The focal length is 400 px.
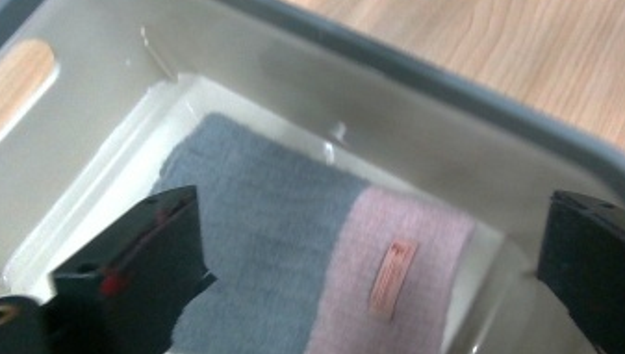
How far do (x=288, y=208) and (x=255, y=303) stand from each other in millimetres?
45

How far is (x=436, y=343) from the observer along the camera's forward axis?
0.493 ft

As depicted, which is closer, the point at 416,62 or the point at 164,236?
the point at 164,236

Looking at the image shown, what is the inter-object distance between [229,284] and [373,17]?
183 millimetres

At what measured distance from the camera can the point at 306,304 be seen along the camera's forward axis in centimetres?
17.1

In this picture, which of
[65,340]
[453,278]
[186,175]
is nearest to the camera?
[65,340]

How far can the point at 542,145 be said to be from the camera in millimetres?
125

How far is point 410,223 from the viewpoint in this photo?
16.3 centimetres

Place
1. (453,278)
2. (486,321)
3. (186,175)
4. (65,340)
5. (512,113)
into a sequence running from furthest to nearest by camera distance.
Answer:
(186,175)
(486,321)
(453,278)
(512,113)
(65,340)

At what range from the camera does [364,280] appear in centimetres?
16.4

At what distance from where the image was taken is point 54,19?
0.643 ft

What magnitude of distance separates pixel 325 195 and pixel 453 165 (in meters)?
0.057

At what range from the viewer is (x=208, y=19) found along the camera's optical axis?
0.625 ft

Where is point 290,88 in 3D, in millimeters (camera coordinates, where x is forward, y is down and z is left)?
(201, -44, 11)

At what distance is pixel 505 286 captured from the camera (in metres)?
0.181

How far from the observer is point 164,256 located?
0.260 ft

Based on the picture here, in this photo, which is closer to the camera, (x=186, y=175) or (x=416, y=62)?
(x=416, y=62)

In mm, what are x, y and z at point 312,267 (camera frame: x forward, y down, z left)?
(174, 40, 0)

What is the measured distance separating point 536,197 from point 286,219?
0.344 ft

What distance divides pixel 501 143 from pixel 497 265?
7.6 cm

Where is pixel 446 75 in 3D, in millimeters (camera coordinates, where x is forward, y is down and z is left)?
(132, -34, -44)

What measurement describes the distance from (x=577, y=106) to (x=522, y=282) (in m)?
0.104

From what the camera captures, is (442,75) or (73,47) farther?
(73,47)
